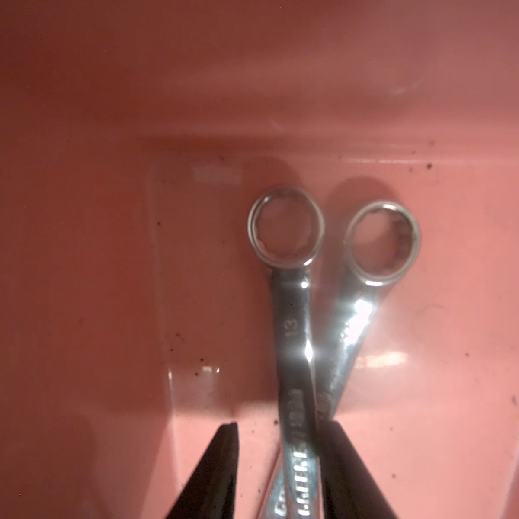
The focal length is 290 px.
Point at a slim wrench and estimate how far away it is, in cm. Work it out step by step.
Position in the image: (363, 289)
Opposite edges: (316, 367), (401, 205)
Size in the image = √((401 - 316)² + (367 - 205)²) = 183 px
True size ≈ 5.7 cm
Distance = focal length × true size / size in the image = 290 × 5.7 / 183 = 9.0 cm
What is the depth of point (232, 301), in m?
0.094
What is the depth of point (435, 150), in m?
0.082
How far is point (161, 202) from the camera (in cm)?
8.5
